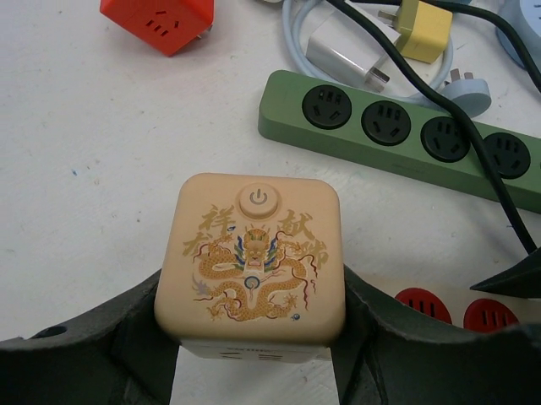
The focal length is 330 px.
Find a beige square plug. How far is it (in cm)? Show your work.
Pixel: (250, 288)
Endpoints: (164, 263), (343, 272)
Size in pixels = √((343 - 164)² + (272 - 263)²) = 179 px
True size ≈ 5.5 cm
Depth = focal length × true size / size in pixels = 330 × 5.5 / 179 = 10.1 cm
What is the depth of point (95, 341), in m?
0.065
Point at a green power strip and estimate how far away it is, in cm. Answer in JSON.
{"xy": [356, 126], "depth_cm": 23.8}
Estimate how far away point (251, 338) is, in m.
0.093
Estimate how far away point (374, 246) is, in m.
0.242
